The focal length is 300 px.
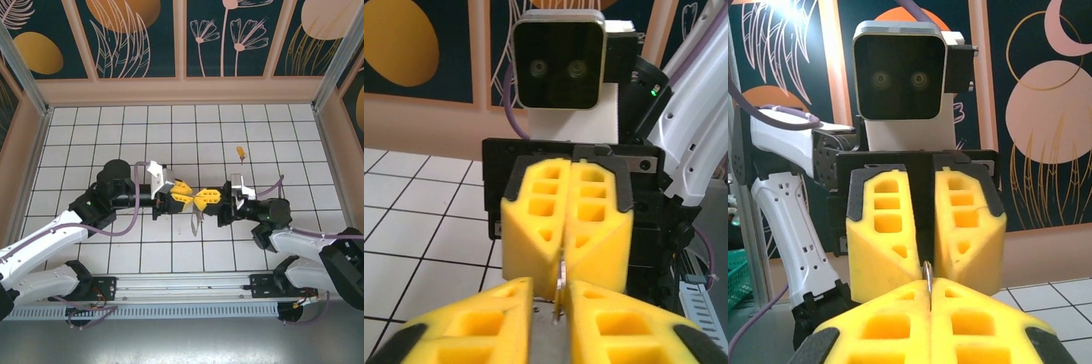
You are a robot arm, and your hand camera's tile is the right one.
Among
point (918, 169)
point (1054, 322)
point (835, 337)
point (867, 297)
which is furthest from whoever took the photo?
point (1054, 322)

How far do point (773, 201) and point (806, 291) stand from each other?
0.455 ft

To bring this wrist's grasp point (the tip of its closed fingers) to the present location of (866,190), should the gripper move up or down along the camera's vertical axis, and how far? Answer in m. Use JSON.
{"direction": "up", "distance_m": 0.032}

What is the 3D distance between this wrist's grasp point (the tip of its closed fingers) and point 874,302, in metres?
0.024

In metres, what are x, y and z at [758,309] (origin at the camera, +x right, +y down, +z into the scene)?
(-0.374, 0.314, 0.744)

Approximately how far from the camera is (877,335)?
7.1 cm

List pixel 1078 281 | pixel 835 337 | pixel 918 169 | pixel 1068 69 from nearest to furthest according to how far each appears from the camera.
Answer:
pixel 835 337 < pixel 918 169 < pixel 1078 281 < pixel 1068 69

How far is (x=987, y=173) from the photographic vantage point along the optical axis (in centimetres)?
14.5

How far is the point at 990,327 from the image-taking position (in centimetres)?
6.8

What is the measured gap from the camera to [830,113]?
73.6 centimetres

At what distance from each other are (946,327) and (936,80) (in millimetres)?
115

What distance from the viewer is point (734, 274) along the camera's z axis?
29.58 inches

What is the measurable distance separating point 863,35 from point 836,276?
38.5 centimetres

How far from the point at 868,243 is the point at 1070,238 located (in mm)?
783

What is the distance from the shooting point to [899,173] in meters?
0.143

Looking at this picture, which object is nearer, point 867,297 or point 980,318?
point 980,318

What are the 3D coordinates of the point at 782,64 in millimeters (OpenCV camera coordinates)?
(-304, -281, 726)

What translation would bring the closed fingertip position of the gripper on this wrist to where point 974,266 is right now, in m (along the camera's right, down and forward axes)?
(0.015, -0.008, 0.005)

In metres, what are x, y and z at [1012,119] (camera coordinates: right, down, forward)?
(0.252, -0.154, 0.729)

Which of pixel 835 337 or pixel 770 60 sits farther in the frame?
pixel 770 60

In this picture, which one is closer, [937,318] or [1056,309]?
[937,318]

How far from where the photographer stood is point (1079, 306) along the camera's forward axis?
1.865 feet

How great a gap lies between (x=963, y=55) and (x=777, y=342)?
0.651 meters

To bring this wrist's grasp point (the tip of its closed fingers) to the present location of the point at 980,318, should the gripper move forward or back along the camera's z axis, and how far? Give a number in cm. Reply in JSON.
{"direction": "back", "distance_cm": 2.3}

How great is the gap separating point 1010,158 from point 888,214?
2.221ft

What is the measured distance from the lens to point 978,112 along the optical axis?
72.6 centimetres

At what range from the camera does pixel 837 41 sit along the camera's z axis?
2.352 feet
